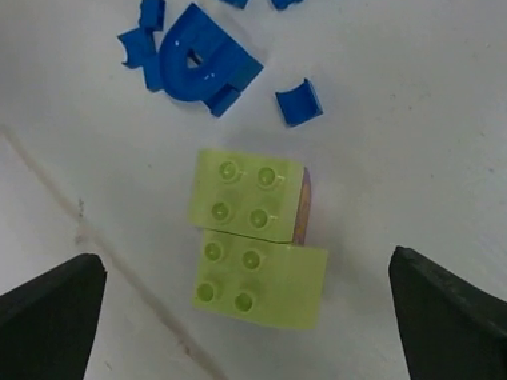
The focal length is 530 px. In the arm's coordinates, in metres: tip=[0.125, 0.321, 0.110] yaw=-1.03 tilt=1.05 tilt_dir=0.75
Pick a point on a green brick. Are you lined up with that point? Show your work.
Green brick: pixel (263, 283)
Spot straight below the gripper: (301, 264)
Offset right in the image ≈ -0.014 m
Offset up in the image ≈ -0.007 m
Image right, in the arm's axes = (cos(yaw), sin(yaw)) = (cos(-1.03), sin(-1.03)) = (0.515, -0.857)
Image up, in the arm's axes = (-sin(yaw), cos(yaw)) = (0.857, 0.515)
Move = offset right × image right + offset up × image up = -0.014 × (0.515, -0.857) + (-0.007) × (0.857, 0.515) = (-0.013, 0.008) m
Target = tip + move = (0.125, 0.321) + (-0.013, 0.008) = (0.112, 0.329) m
Length of the move = √((-0.013)² + 0.008²) = 0.015 m
Lined up (within 0.02 m)? 0.015 < 0.02, so yes
